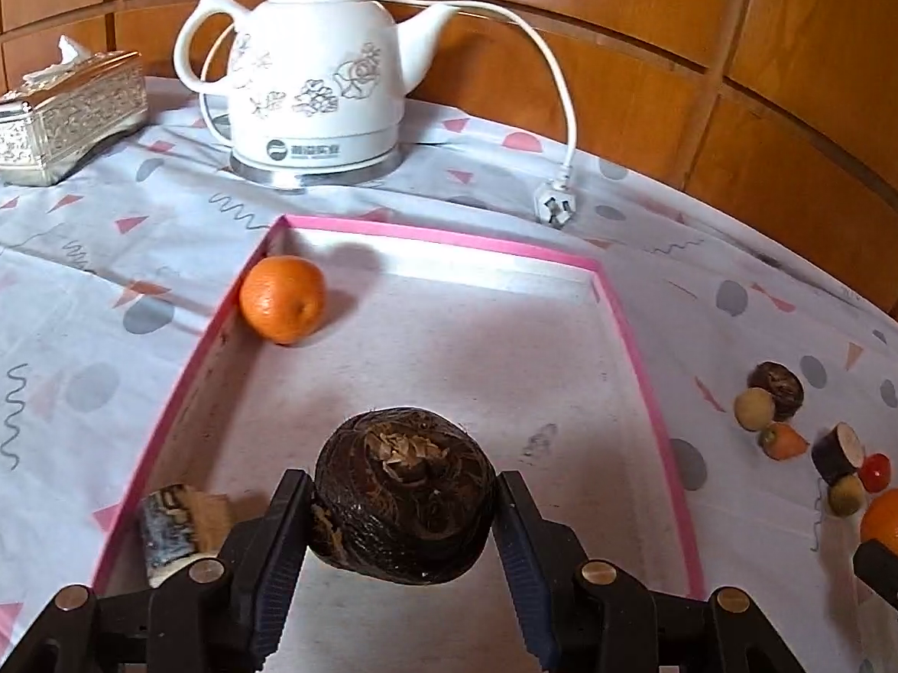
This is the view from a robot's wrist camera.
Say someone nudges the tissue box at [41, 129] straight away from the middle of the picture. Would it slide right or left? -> left
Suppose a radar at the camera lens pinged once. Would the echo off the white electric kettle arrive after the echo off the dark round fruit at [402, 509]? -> yes
